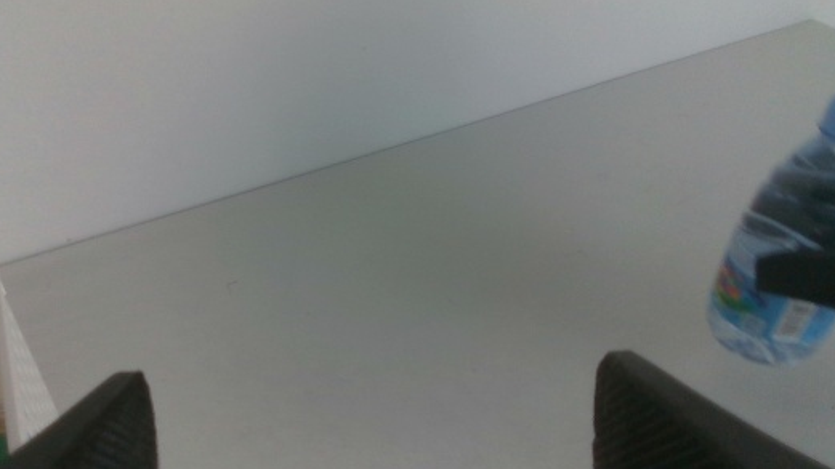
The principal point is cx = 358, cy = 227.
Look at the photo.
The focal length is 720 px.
Measured from the gripper fingertips, where does the bottle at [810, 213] sit? Use m and the camera axes x right, y up, z forward, and give x, y, z. Answer: (0.217, 0.038, 0.237)
